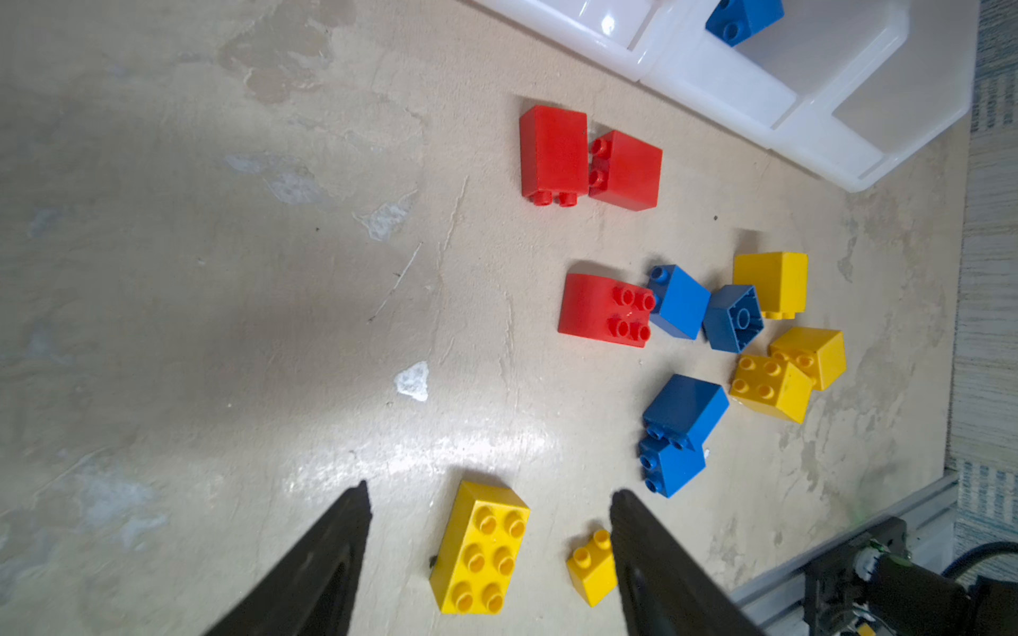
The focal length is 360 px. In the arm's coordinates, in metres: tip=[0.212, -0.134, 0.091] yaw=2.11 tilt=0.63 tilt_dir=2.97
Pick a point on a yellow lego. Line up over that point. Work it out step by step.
Yellow lego: pixel (489, 518)
Where the gripper would land: (414, 423)
Gap right in the picture ≈ 0.031 m
Gap up in the picture ≈ -0.040 m
Picture right, in the arm's axes = (cos(yaw), sin(yaw)) = (cos(2.11), sin(2.11)) = (-0.513, 0.858)
Picture up, in the arm's axes = (-sin(yaw), cos(yaw)) = (-0.858, -0.513)
Move = gap right · picture right + gap up · picture up = 0.031 · (-0.513, 0.858) + (-0.040) · (-0.858, -0.513) = (0.018, 0.047) m
Target = tip + move = (0.212, -0.134) + (0.018, 0.047) = (0.230, -0.087) m
Distance to move = √(0.018² + 0.047²) = 0.050 m
Lined up already (within 0.02 m)? 0.050 ≥ 0.02, so no
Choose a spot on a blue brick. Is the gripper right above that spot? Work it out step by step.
Blue brick: pixel (733, 321)
Where the gripper would land: (414, 423)
Gap right in the picture ≈ 0.210 m
Gap up in the picture ≈ 0.042 m
Picture right, in the arm's axes = (cos(yaw), sin(yaw)) = (cos(2.11), sin(2.11)) = (-0.513, 0.858)
Picture up, in the arm's axes = (-sin(yaw), cos(yaw)) = (-0.858, -0.513)
Move = gap right · picture right + gap up · picture up = 0.210 · (-0.513, 0.858) + 0.042 · (-0.858, -0.513) = (-0.144, 0.159) m
Target = tip + move = (0.212, -0.134) + (-0.144, 0.159) = (0.068, 0.025) m
Distance to move = √((-0.144)² + 0.159²) = 0.215 m
Lined up (within 0.02 m)? 0.215 ≥ 0.02, so no
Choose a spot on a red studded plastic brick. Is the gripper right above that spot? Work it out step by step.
Red studded plastic brick: pixel (606, 308)
Where the gripper would land: (414, 423)
Gap right in the picture ≈ 0.099 m
Gap up in the picture ≈ 0.050 m
Picture right, in the arm's axes = (cos(yaw), sin(yaw)) = (cos(2.11), sin(2.11)) = (-0.513, 0.858)
Picture up, in the arm's axes = (-sin(yaw), cos(yaw)) = (-0.858, -0.513)
Move = gap right · picture right + gap up · picture up = 0.099 · (-0.513, 0.858) + 0.050 · (-0.858, -0.513) = (-0.094, 0.059) m
Target = tip + move = (0.212, -0.134) + (-0.094, 0.059) = (0.118, -0.075) m
Distance to move = √((-0.094)² + 0.059²) = 0.111 m
Lined up (within 0.02 m)? 0.111 ≥ 0.02, so no
